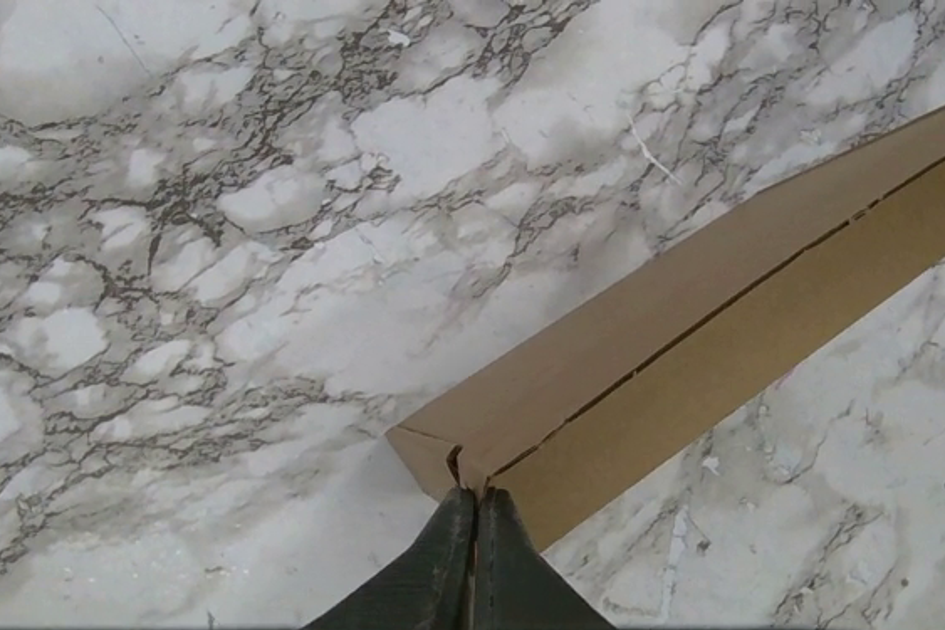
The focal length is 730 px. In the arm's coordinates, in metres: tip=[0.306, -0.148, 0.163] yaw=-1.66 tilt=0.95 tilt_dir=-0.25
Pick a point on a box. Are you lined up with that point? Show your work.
Box: pixel (559, 424)
Where the gripper would land, going straight down: (410, 481)
Error right in the image ~ 0.022 m
Error up in the image ~ 0.017 m
Image right, in the arm's axes = (cos(yaw), sin(yaw)) = (cos(-1.66), sin(-1.66)) = (-0.089, -0.996)
Image up, in the arm's axes = (-sin(yaw), cos(yaw)) = (0.996, -0.089)
Move = error right * image right + error up * image up = 0.022 * (-0.089, -0.996) + 0.017 * (0.996, -0.089) = (0.015, -0.023) m
Goal = tip + move = (0.306, -0.148) + (0.015, -0.023) = (0.321, -0.171) m
Length of the move = sqrt(0.015**2 + (-0.023)**2) = 0.027 m
Lined up (within 0.02 m)? 0.027 >= 0.02, so no
